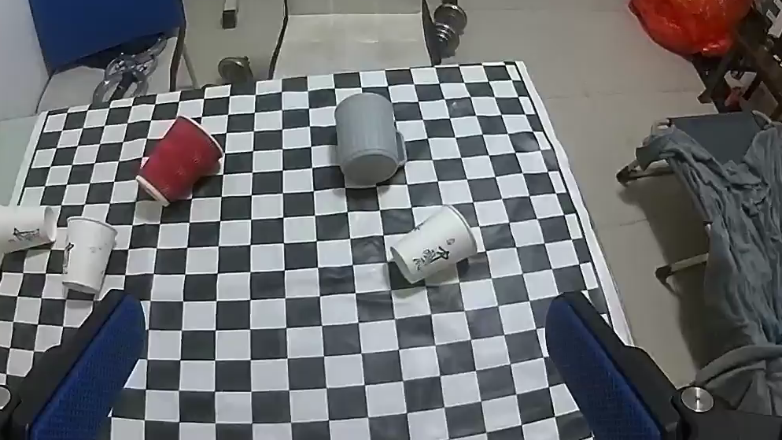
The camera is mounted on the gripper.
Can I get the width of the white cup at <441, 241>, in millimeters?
65 mm.
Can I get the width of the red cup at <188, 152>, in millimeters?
79 mm.
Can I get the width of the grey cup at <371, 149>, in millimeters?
86 mm.
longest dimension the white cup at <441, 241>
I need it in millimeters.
100 mm.
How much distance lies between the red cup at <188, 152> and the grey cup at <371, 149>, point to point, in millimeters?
255 mm.
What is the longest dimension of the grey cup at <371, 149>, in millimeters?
130 mm.
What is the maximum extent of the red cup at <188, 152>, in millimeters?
119 mm.
